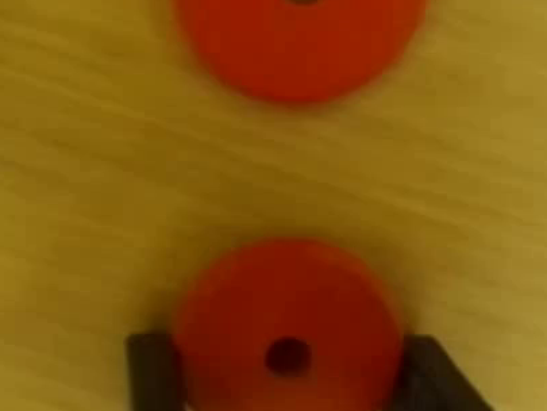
1. How far is the spot at pixel (359,107) away from the spot at pixel (473,262)? (Unit: cm)
3.4
2. Has the spot at pixel (473,262) got more than 9.9cm of space between it and the camera?
Yep.
3. What's the camera depth reading for the spot at pixel (393,221)? (Unit: cm)
17.0
